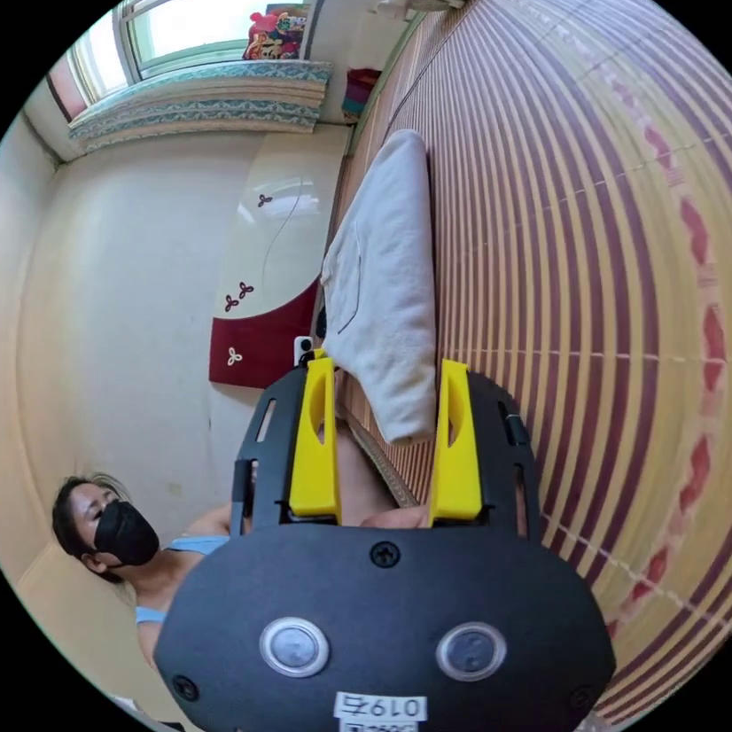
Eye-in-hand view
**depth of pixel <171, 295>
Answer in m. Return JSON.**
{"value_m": 1.62}

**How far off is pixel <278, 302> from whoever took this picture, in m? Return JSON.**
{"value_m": 1.69}

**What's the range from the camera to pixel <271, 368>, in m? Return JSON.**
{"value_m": 1.74}

